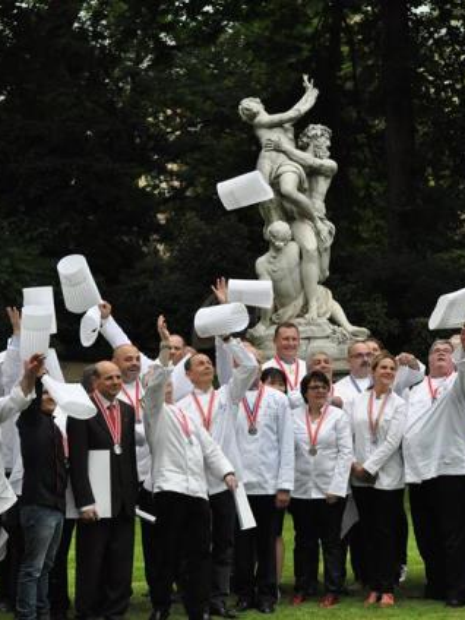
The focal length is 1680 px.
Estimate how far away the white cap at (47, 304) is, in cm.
1168.0
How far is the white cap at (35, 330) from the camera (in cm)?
1090.6
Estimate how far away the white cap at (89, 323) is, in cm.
1225.0
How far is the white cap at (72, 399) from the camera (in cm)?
1046.1
